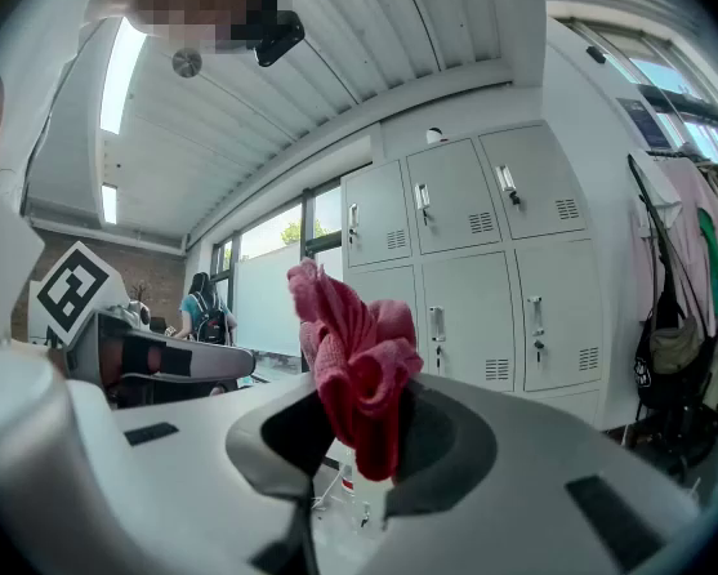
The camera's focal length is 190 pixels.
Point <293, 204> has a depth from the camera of 2.05 metres.
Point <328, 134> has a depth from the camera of 1.36 metres.
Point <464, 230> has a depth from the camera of 0.56 metres.
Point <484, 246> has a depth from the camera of 0.53 metres.
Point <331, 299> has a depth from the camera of 0.10 metres.
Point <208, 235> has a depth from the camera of 2.73 metres.
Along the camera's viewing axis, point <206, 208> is 2.40 metres out.
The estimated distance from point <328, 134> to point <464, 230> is 1.48 metres.
